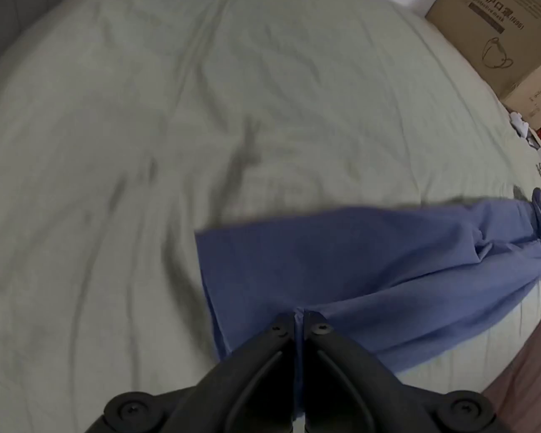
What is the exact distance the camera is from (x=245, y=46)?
252mm

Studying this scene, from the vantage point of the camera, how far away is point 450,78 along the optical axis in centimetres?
37.7

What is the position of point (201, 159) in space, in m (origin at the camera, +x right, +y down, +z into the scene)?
(-0.054, -0.044, 0.179)

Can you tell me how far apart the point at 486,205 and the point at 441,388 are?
0.232 m

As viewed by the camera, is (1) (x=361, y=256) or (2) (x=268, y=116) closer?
(1) (x=361, y=256)

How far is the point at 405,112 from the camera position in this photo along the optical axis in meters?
0.261

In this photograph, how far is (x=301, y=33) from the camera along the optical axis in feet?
0.962

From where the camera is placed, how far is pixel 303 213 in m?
0.177

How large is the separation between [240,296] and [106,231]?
0.346ft

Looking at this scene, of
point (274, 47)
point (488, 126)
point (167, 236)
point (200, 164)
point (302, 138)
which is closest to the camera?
point (167, 236)

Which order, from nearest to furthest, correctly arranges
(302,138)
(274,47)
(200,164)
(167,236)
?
(167,236) < (200,164) < (302,138) < (274,47)

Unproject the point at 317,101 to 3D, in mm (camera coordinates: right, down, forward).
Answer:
(48, -123, 231)

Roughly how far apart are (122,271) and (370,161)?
228 mm

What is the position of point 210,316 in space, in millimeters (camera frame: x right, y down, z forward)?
(-39, 63, 140)

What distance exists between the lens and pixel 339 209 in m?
0.183

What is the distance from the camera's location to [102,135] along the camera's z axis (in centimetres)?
17.3

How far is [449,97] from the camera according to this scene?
327mm

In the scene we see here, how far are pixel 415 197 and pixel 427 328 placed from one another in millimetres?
127

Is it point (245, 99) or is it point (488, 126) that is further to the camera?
point (488, 126)

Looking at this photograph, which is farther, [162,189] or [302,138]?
[302,138]

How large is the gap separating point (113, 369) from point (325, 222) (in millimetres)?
183

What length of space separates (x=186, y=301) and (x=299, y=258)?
0.081 metres

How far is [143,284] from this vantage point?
13.8 cm
